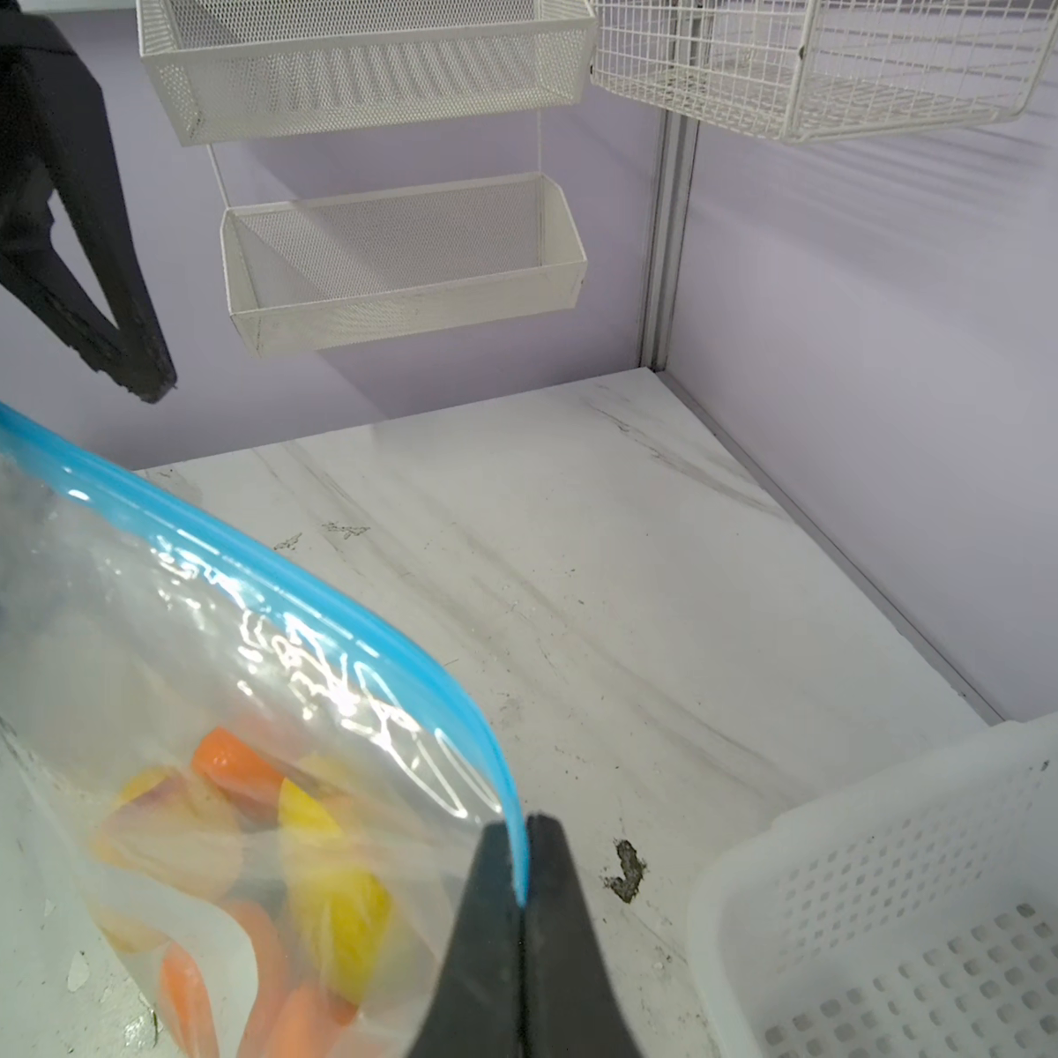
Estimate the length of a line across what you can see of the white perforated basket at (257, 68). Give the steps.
Physical span: about 32.0 cm
Edge pixels: (150, 72), (586, 72)
Span in the image = 586 - 150 = 436 px
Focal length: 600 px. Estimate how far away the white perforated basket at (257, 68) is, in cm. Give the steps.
Distance = focal length * physical span / span in the image = 600 * 32.0 / 436 = 44.0 cm
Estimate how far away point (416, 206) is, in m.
0.61
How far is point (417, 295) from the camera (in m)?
0.54
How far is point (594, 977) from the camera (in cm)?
6.3
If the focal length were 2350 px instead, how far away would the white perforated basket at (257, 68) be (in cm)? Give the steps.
Distance = focal length * physical span / span in the image = 2350 * 32.0 / 436 = 172.5 cm
